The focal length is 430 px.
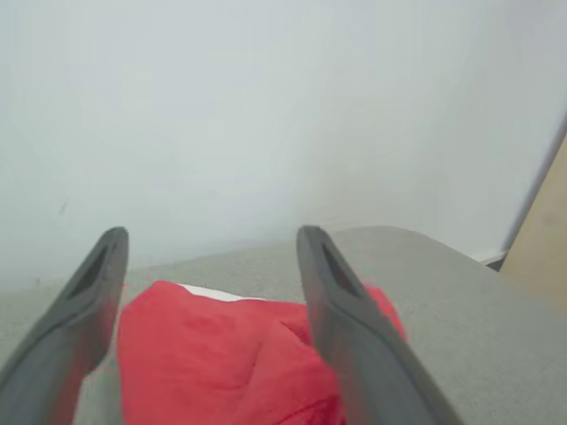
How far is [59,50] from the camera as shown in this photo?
15.69 inches

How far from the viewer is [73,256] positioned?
489 millimetres

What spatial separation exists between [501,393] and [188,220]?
1.320ft

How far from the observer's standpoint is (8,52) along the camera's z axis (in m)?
0.369

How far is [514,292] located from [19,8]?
631 mm

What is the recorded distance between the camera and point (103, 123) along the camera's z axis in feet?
1.494

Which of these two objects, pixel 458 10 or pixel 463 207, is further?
pixel 463 207

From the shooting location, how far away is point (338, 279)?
9.2cm

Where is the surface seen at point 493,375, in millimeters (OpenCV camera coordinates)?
(173, 136, 374)

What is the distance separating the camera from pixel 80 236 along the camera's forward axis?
486mm

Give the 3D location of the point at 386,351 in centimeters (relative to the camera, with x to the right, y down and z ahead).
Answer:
(1.7, 2.3, 7.3)

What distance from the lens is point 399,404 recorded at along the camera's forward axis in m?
0.065

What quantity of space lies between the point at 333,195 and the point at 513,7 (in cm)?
49.3

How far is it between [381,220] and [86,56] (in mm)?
638

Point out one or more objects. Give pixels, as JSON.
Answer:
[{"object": "garment", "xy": [227, 403]}]

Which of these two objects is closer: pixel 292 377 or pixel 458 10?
pixel 292 377

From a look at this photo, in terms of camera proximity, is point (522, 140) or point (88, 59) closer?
point (88, 59)

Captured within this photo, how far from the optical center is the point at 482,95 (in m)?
0.919
